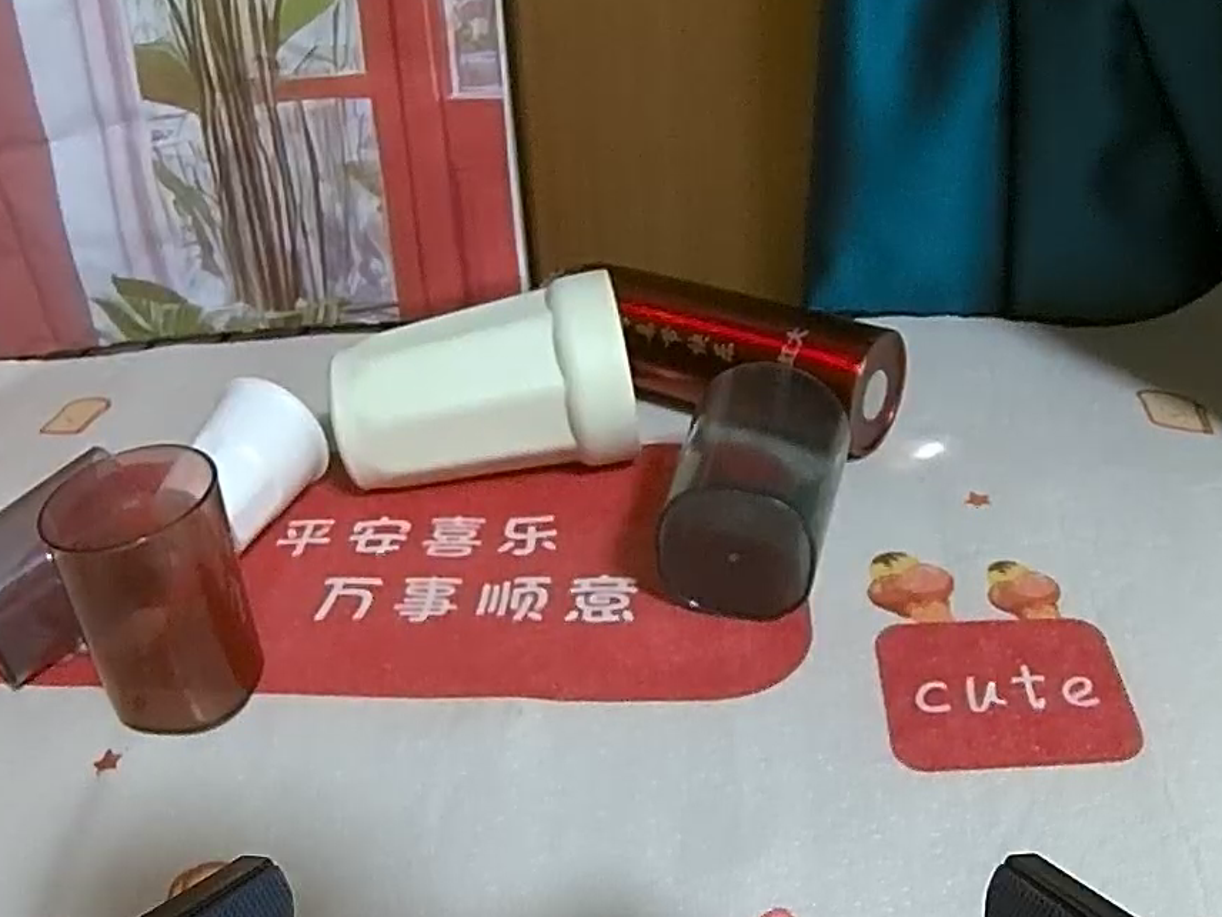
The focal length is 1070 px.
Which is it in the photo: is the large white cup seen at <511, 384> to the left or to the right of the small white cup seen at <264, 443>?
right
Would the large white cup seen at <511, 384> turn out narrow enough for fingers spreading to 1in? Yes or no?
No
